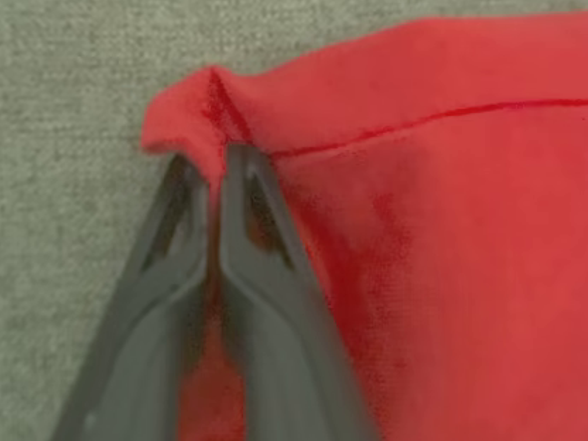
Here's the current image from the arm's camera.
Q: the depth at the spot at (x=58, y=382), in m?
A: 0.088 m
Q: Need depth of the spot at (x=423, y=322) from the camera. [m]
A: 0.097 m
Q: Tell me the distance from the viewpoint to the spot at (x=386, y=65). [m]
A: 0.096 m
Q: Let me know the depth of the spot at (x=252, y=166). [m]
A: 0.088 m
Q: Has the spot at (x=413, y=313) got more than 0.06 m of space between it and the camera?
A: Yes
Q: What's the distance to the spot at (x=289, y=255) from the camera position, in m?
A: 0.080 m
Q: distance from camera to the spot at (x=28, y=67), in m?
A: 0.088 m
Q: How far is it from the spot at (x=413, y=313) over to the spot at (x=423, y=322), in m?
A: 0.002 m
